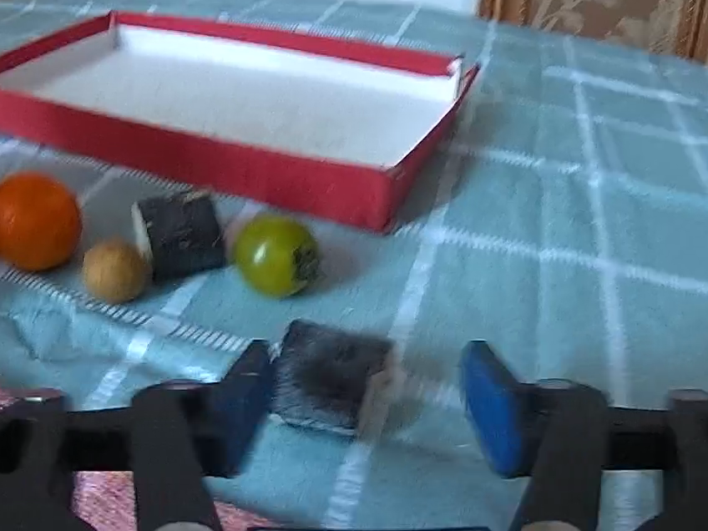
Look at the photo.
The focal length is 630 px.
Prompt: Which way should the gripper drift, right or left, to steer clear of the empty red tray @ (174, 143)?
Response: right

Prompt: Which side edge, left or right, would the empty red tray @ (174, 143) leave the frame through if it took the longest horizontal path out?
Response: right

